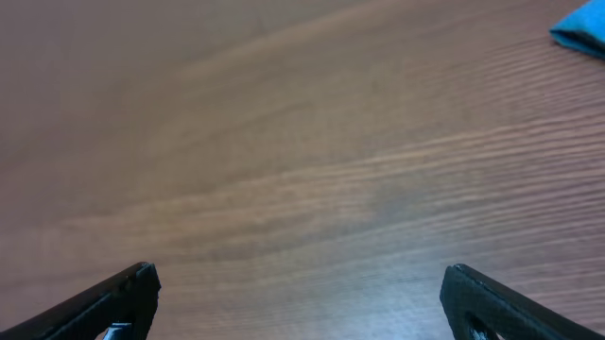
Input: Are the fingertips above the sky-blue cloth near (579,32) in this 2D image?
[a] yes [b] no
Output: b
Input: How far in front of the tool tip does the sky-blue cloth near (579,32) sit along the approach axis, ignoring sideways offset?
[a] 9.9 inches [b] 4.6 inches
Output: a
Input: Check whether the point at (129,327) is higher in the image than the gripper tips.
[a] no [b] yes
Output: a
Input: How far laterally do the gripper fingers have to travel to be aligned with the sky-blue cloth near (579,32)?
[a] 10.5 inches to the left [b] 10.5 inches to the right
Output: b
